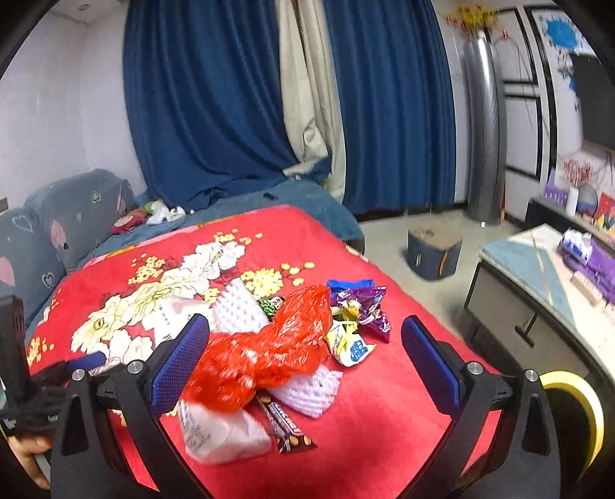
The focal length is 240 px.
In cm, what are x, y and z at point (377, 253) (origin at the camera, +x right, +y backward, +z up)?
(48.5, -155.4, -0.7)

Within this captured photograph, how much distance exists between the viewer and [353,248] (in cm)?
105.8

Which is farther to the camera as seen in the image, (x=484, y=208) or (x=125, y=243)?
(x=484, y=208)

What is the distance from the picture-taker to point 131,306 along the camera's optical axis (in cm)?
33.5

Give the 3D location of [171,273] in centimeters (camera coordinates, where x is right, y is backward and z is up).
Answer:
(-27.3, -42.3, -4.3)

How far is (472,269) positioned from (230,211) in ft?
4.91

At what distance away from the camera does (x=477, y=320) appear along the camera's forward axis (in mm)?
706

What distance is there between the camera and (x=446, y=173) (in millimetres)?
1795

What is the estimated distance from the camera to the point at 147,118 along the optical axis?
1201 mm

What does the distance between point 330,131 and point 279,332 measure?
63.53 inches

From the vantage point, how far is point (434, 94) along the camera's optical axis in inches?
57.33

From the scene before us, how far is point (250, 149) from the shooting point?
61.26 inches

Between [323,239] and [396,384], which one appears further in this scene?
[323,239]

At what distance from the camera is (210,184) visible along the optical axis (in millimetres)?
1452

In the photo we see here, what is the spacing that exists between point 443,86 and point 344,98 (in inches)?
37.24

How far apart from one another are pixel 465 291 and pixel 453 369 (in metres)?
1.33

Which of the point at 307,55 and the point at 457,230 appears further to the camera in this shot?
the point at 457,230

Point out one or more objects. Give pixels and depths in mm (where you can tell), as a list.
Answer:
- white foam net [311,390]
- low cabinet [537,292]
- chocolate bar wrapper [286,426]: 160 mm
- white plastic packet [223,430]: 120 mm
- red flowered blanket [384,402]: 181 mm
- yellow tape roll [577,411]
